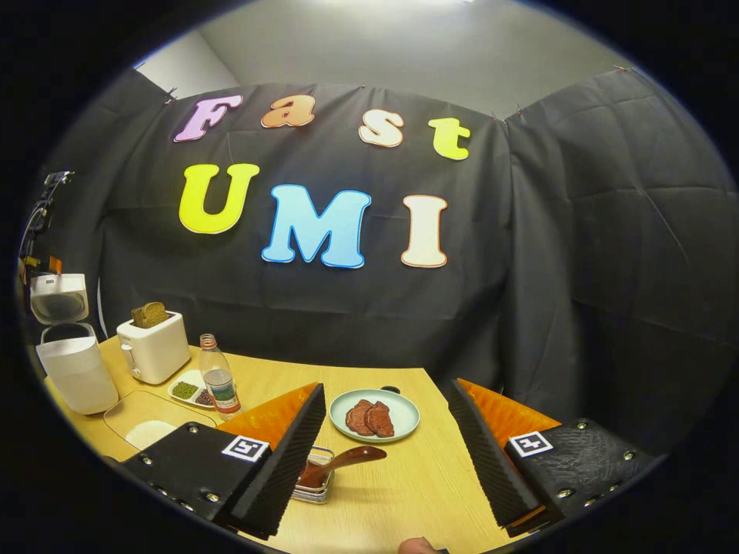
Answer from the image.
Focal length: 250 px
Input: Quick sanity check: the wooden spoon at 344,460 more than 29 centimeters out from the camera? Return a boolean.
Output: False
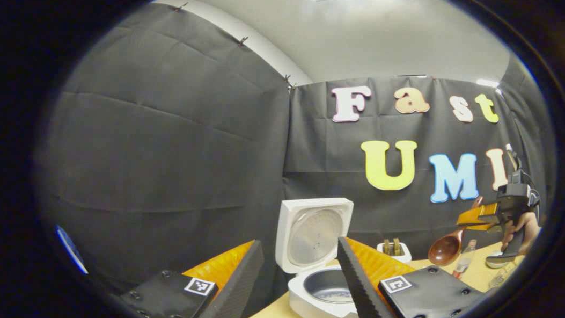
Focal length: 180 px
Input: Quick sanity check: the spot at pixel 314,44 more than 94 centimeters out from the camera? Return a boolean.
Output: True
